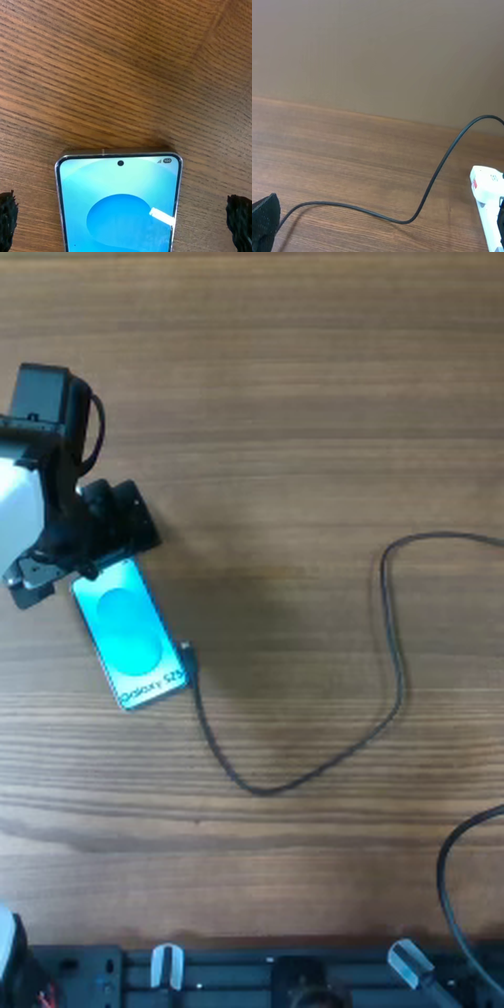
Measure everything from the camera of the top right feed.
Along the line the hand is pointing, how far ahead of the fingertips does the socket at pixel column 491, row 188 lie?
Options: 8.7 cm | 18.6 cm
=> 18.6 cm
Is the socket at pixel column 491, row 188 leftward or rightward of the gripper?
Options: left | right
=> right
